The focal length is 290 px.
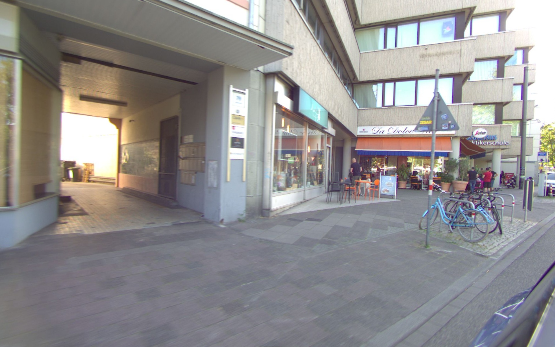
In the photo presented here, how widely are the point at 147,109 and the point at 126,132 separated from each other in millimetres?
3526

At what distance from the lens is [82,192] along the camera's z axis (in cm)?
1180

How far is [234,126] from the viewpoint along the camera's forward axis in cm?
679

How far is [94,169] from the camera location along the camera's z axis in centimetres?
1830

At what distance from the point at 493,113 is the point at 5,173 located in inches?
1283

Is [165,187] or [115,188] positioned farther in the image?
[115,188]

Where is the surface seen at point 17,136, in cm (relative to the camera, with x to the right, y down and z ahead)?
(-379, -49, 425)

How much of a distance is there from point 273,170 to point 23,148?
5.82 metres

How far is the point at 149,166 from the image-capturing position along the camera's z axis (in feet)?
38.3

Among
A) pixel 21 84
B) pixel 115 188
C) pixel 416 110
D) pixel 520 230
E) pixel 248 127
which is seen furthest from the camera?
pixel 416 110

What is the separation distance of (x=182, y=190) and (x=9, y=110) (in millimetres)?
5096

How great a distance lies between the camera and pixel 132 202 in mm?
9365

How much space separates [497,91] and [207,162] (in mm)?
28530

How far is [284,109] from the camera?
28.9 ft

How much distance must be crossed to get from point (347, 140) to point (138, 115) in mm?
14243

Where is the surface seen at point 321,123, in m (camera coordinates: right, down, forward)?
(1.84, -1.72, 10.96)

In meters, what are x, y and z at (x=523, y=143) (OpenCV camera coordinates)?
(27.72, -2.81, 31.86)

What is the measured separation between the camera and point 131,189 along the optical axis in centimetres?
1283

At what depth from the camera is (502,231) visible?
739 cm

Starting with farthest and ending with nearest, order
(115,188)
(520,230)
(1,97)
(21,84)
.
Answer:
(115,188) → (520,230) → (21,84) → (1,97)

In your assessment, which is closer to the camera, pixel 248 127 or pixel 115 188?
pixel 248 127

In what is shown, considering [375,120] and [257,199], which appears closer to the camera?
[257,199]

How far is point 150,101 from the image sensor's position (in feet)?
35.7
